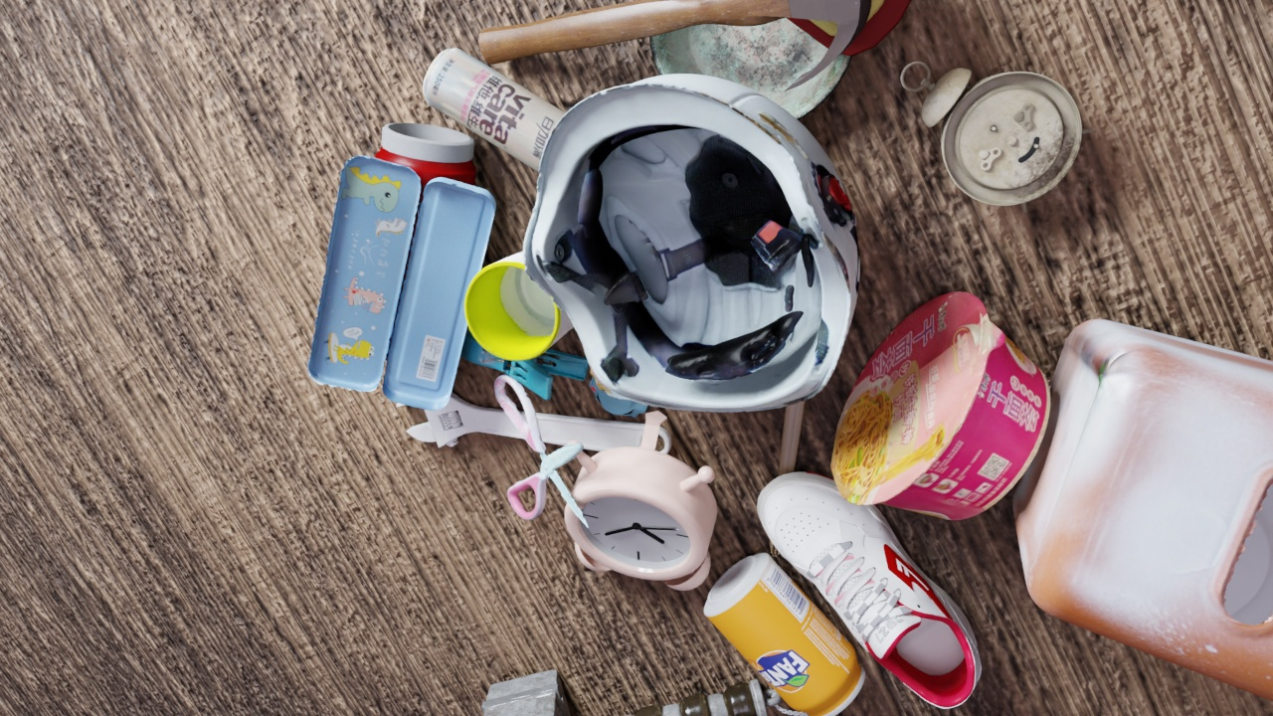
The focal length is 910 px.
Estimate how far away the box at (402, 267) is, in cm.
76.7
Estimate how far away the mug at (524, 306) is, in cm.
77.6
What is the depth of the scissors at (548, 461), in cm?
81.3
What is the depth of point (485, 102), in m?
0.735
